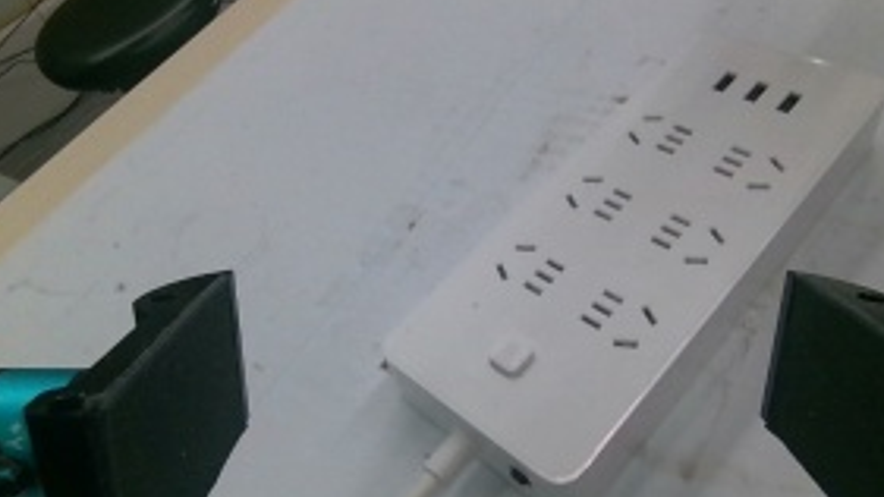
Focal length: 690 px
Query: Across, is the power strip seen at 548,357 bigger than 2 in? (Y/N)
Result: Y
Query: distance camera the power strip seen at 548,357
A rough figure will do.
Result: 23 cm
